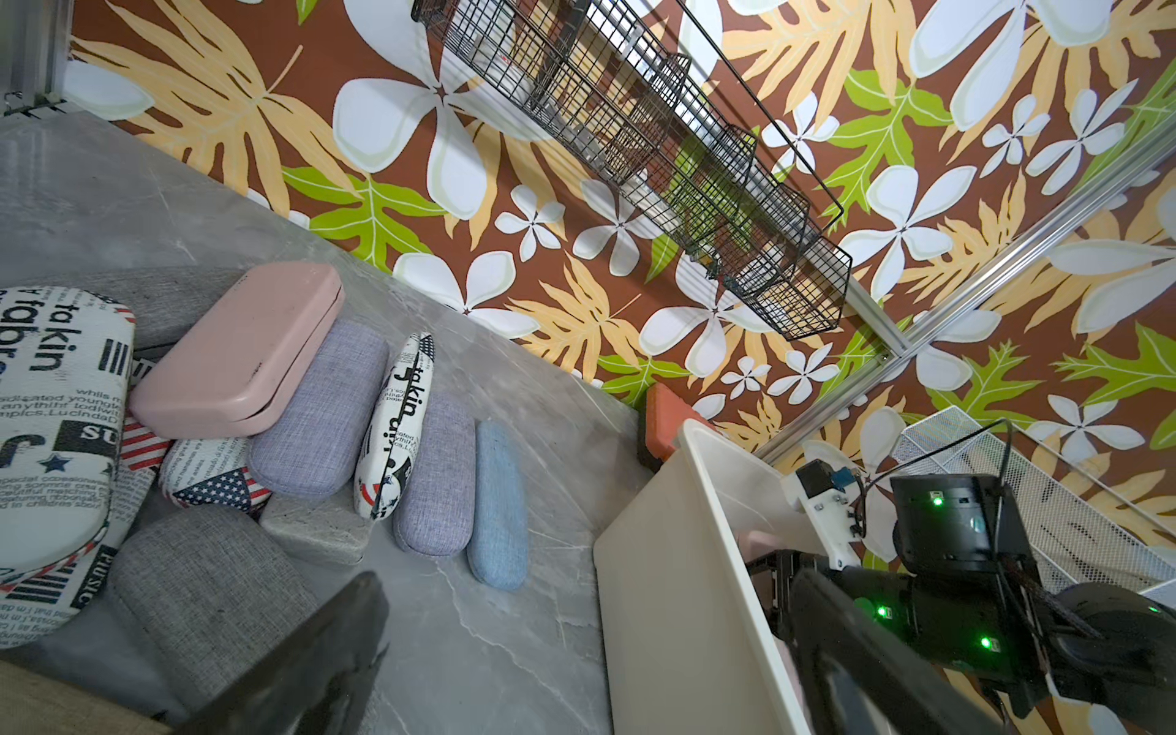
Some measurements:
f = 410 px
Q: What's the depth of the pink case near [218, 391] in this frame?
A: It's about 0.239 meters away.
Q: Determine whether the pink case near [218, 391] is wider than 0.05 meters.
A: Yep
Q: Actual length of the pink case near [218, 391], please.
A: Estimated 0.155 meters.
